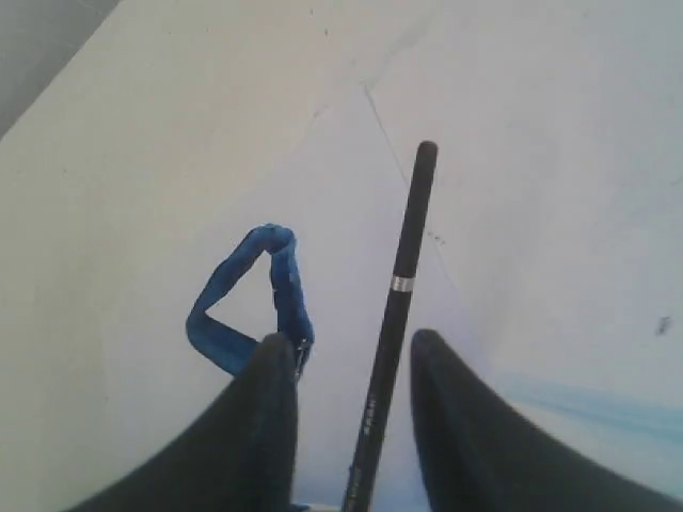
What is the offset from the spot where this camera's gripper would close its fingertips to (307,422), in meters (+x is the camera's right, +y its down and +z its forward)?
(-0.019, 0.071, 0.170)

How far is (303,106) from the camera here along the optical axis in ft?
1.101

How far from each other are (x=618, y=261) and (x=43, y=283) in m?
0.508

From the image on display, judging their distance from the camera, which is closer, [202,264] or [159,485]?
[159,485]

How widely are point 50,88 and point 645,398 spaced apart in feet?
2.097

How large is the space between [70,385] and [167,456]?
1.430 ft

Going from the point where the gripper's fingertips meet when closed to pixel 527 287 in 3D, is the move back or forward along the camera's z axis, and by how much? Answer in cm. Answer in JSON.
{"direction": "forward", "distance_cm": 11.1}

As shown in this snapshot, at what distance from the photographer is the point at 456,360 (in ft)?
0.341

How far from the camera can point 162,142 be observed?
43.2 centimetres

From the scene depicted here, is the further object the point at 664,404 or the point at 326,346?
the point at 326,346

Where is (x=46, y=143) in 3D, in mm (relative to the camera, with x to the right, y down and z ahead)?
(-321, -98, 580)

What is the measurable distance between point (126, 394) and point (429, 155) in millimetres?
305

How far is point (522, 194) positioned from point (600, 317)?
0.202 feet

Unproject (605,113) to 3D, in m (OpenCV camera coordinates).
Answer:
(0.111, -0.050, 0.221)

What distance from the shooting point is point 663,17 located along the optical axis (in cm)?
21.2

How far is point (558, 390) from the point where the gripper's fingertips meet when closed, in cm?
13.5

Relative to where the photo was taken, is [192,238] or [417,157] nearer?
[417,157]

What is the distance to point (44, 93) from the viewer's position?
2.003ft

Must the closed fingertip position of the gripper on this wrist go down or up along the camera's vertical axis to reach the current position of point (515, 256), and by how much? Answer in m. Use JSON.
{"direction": "up", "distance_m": 0.023}

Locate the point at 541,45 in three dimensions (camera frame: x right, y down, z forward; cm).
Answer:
(9.2, -8.6, 24.3)

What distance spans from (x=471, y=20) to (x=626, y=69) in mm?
82

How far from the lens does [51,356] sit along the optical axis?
1.570ft

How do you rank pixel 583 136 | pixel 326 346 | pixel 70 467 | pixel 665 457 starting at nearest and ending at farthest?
pixel 665 457, pixel 583 136, pixel 326 346, pixel 70 467

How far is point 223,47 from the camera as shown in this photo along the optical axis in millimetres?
400

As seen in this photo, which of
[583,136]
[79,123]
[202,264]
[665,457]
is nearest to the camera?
[665,457]

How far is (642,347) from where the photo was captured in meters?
0.202

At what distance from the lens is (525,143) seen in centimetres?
24.1
